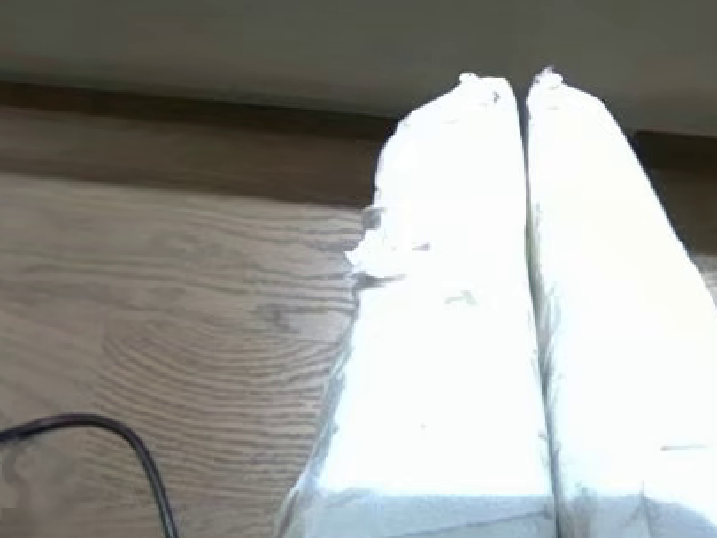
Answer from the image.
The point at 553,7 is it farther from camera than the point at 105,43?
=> No
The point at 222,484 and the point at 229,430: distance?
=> 3.9 centimetres
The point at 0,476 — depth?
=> 87.4 centimetres
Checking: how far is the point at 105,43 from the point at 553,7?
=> 30.7 centimetres
